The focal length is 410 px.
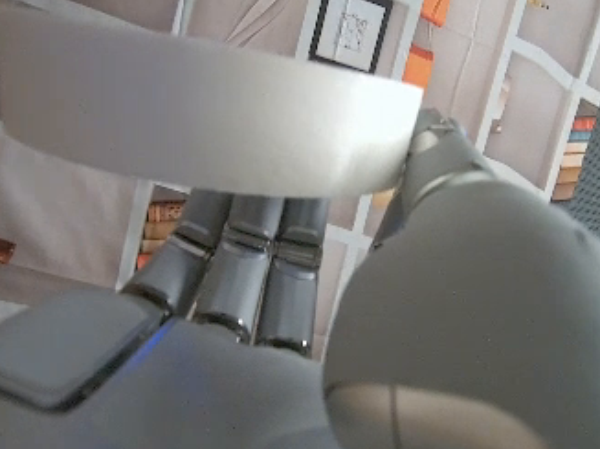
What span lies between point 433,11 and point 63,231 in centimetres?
57.4

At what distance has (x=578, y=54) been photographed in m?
0.66

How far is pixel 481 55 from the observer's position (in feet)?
2.05

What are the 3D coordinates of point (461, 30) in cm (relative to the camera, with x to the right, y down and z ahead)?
(23.9, -26.3, 61.6)

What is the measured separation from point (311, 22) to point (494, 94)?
0.980 ft

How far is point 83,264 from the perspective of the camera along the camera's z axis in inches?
20.28

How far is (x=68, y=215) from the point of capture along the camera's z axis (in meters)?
0.51

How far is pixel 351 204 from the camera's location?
592 millimetres

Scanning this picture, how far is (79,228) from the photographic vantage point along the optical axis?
1.683 ft

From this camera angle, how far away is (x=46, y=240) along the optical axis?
0.51 meters

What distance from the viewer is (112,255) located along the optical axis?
1.715 ft

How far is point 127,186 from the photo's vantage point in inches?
20.64

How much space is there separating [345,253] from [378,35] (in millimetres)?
288

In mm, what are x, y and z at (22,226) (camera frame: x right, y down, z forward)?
(-334, 4, 499)

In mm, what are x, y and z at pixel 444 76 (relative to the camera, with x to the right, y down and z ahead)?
(215, -201, 614)
